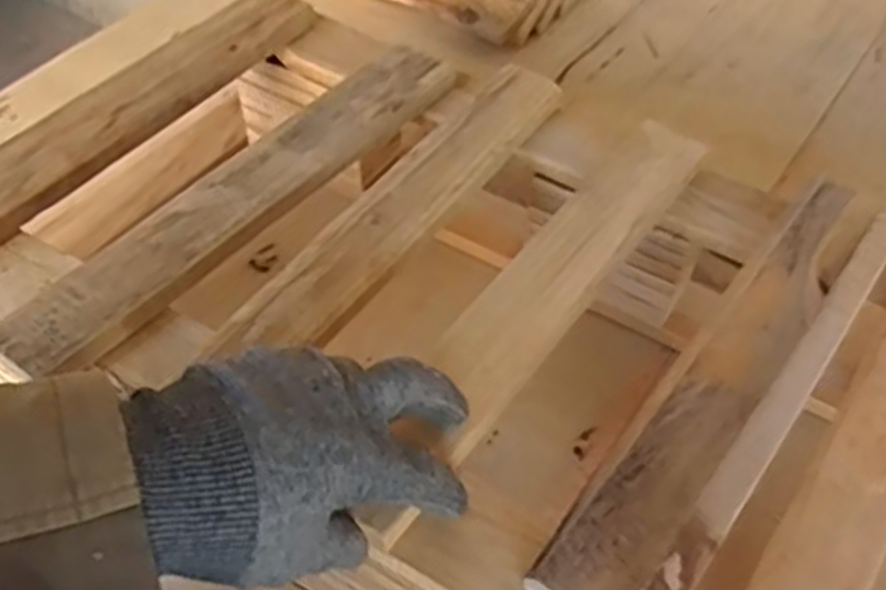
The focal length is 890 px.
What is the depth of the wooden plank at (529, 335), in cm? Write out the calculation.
Opposite edges: (680, 134), (364, 528)
Actual size ≈ 28.7 cm
Size in pixels = √((680 − 364)² + (528 − 134)²) = 505 px
Depth = focal length × actual size ÷ size in pixels = 890 × 28.7 ÷ 505 = 50.6 cm
